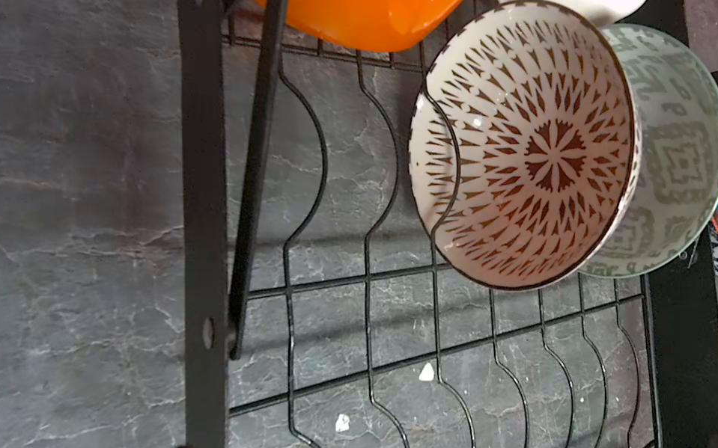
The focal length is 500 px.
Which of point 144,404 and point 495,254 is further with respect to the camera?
point 495,254

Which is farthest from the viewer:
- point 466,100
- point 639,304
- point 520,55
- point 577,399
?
point 639,304

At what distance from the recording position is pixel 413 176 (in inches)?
9.75

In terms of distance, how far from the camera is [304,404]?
23.2 centimetres

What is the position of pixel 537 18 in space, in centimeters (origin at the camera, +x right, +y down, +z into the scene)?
(7.5, -8.1, 19.7)

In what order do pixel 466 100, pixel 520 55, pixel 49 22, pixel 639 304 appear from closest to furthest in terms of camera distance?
1. pixel 49 22
2. pixel 520 55
3. pixel 466 100
4. pixel 639 304

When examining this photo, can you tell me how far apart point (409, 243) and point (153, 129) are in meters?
0.12

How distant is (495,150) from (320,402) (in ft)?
0.46

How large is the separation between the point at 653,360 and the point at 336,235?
228 mm

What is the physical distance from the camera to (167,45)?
0.695 feet

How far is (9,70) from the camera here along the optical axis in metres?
0.19

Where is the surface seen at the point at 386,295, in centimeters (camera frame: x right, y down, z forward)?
(1.6, 3.2, 25.2)

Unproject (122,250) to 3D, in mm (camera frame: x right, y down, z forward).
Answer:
(-82, 8, 203)

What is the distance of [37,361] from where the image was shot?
19.1cm

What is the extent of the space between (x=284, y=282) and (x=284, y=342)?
3.1 cm

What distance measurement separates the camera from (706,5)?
1.406ft

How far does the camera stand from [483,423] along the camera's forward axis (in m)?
0.28

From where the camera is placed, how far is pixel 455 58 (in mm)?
232

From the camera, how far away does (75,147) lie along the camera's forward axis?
0.20 meters

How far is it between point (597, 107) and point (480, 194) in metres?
0.07

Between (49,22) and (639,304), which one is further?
(639,304)

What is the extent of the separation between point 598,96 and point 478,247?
85 mm

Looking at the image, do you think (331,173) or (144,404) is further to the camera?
(331,173)
